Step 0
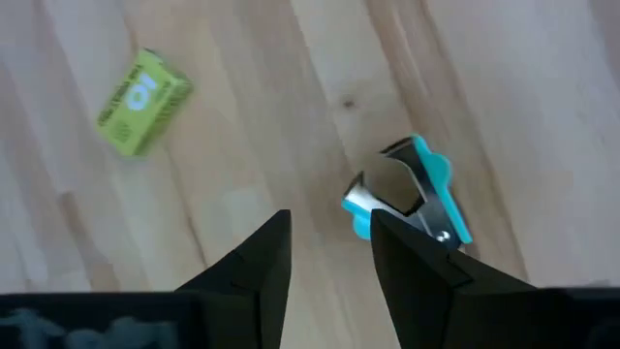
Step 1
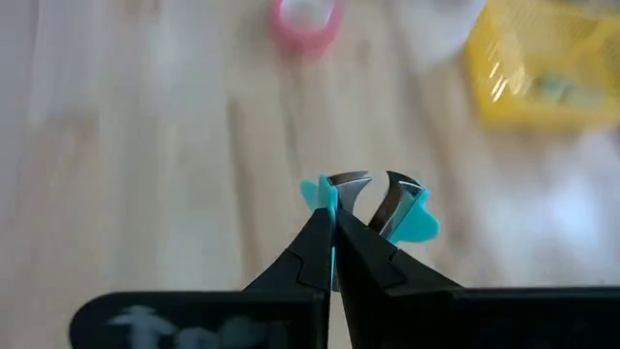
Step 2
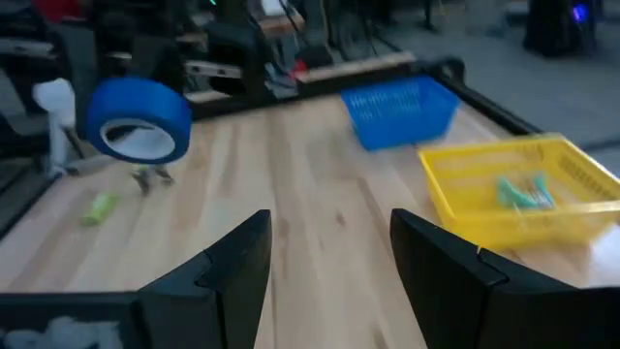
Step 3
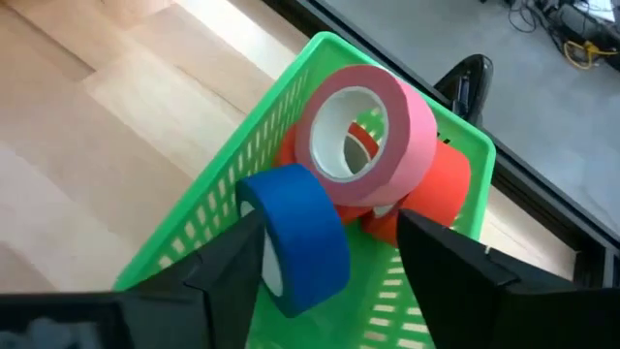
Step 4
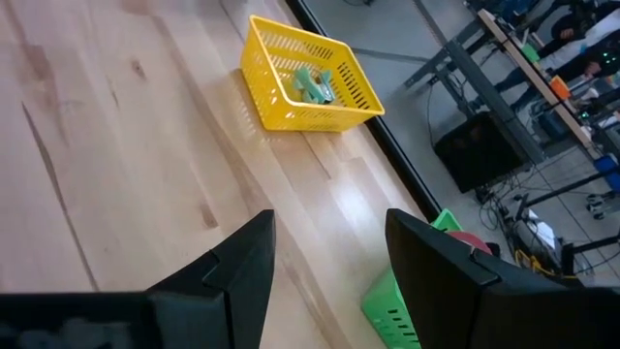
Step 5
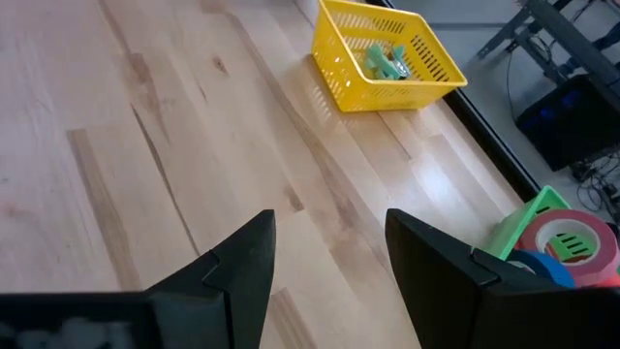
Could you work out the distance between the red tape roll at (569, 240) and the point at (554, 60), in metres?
3.289 m
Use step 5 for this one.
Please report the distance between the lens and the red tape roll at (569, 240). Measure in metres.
0.278 m
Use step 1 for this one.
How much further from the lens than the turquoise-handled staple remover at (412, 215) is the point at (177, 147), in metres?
0.098 m
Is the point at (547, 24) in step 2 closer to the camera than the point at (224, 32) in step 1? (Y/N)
N
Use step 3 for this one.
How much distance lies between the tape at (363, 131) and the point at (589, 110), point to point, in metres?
2.807 m
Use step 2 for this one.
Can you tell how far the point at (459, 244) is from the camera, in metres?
0.077 m
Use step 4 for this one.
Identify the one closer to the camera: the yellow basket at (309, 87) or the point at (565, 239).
the yellow basket at (309, 87)
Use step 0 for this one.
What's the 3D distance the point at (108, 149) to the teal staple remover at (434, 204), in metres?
0.176 m
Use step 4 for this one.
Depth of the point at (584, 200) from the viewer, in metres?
4.007 m
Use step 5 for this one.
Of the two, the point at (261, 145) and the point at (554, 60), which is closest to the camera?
the point at (261, 145)
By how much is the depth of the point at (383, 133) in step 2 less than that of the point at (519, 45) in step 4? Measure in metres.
2.096 m
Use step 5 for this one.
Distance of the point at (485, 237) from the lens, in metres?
0.318 m
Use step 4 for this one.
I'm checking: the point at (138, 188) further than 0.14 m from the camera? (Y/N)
Y
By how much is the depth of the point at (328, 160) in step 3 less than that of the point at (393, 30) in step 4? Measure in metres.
3.364 m
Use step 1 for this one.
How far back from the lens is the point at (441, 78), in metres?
0.298 m
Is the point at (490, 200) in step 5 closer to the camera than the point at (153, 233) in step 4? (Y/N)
N
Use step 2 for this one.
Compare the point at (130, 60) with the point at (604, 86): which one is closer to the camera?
the point at (130, 60)
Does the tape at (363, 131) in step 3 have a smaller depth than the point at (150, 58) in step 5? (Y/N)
Y
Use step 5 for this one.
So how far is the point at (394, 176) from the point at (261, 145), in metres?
0.134 m
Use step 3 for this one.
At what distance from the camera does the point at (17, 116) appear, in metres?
0.155 m
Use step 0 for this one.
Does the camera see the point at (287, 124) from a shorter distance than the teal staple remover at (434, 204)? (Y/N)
N
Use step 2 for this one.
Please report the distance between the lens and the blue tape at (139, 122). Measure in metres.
0.189 m
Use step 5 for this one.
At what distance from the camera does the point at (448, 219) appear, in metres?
0.309 m
